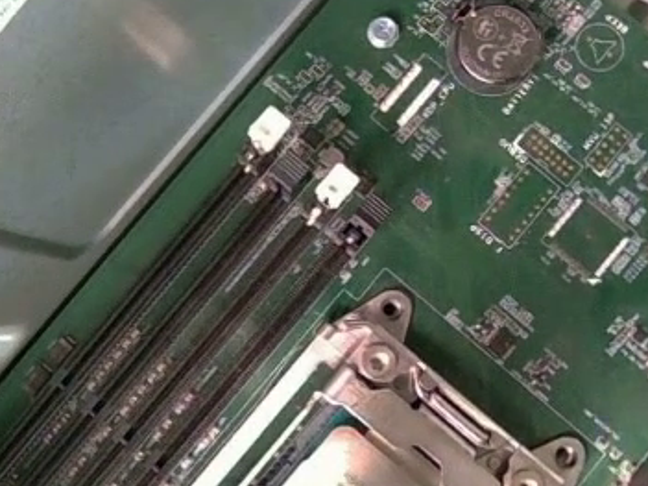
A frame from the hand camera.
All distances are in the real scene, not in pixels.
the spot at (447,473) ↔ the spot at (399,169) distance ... 7.5 cm
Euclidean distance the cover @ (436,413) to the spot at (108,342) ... 8.1 cm
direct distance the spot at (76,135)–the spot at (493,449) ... 12.0 cm
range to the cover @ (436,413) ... 17.5 cm
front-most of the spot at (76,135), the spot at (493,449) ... The spot at (76,135)
